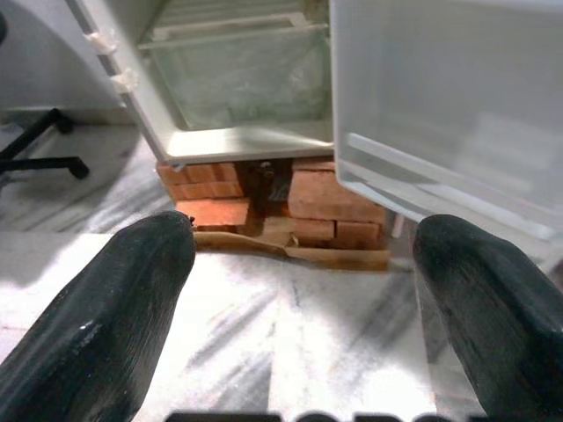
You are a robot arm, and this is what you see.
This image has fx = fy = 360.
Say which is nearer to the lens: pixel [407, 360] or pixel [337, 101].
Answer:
Looking at pixel [407, 360] and pixel [337, 101], what sits nearer the lens is pixel [337, 101].
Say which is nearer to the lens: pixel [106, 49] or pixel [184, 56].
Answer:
Looking at pixel [106, 49] and pixel [184, 56], what sits nearer the lens is pixel [106, 49].
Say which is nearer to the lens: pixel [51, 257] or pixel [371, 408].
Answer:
Looking at pixel [51, 257] and pixel [371, 408], what sits nearer the lens is pixel [371, 408].
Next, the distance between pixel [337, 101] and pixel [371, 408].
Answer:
distance from pixel [337, 101] to pixel [371, 408] is roughly 21.8 in
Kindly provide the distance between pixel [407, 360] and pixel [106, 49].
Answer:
The distance of pixel [407, 360] from pixel [106, 49] is about 31.5 in.
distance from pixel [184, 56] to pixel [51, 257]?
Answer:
Taking depth into account, pixel [184, 56] and pixel [51, 257] are 26.8 in apart.
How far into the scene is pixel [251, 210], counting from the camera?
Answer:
Measured from the camera, pixel [251, 210] is 36.5 in away.
